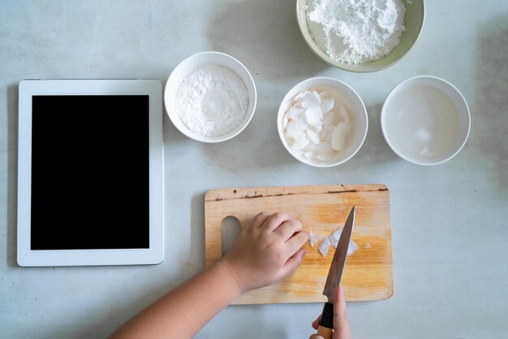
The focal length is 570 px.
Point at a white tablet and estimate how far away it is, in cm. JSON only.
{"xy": [90, 172], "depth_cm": 72.5}
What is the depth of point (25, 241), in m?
0.72
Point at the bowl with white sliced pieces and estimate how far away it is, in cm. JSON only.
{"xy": [322, 122], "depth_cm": 71.4}
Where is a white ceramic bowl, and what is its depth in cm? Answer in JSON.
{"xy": [190, 69], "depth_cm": 71.7}
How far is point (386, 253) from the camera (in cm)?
72.4
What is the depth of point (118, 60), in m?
0.74
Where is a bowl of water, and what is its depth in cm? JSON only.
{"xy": [425, 120], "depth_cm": 72.7}
